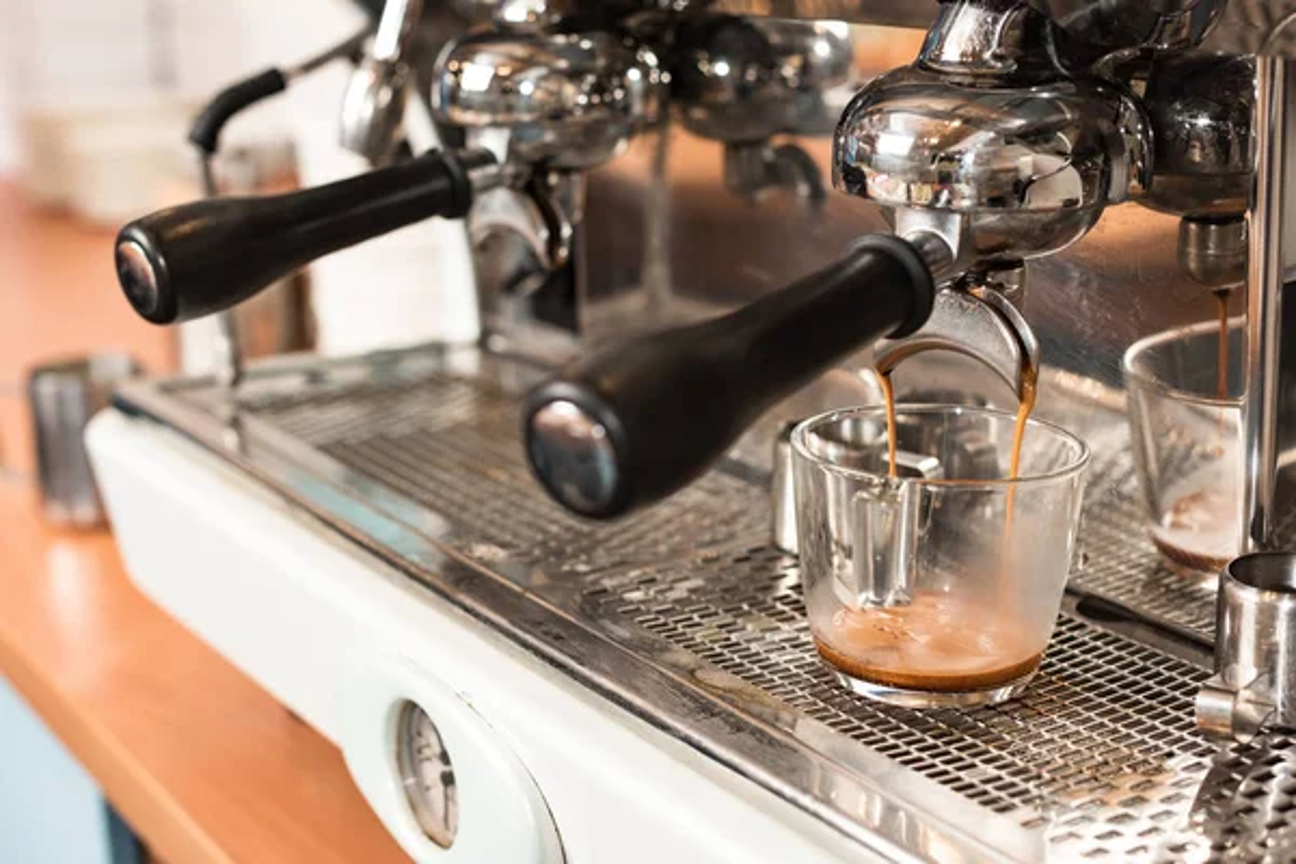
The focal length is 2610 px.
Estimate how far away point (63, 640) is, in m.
0.916
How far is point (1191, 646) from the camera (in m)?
0.666
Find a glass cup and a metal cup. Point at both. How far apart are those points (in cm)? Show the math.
Glass cup: pixel (934, 549), depth ≈ 62.8 cm
Metal cup: pixel (68, 428), depth ≈ 105.1 cm
Offset across the image ≈ 30.4 cm
Depth offset = 105.1 − 62.8 = 42.3 cm
Straight-line distance = √(offset across the image² + depth offset²) = √(30.4² + 42.3²) = 52.1 cm
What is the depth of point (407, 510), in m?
0.773
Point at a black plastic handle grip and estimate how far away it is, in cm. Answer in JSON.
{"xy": [709, 379], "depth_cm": 53.6}
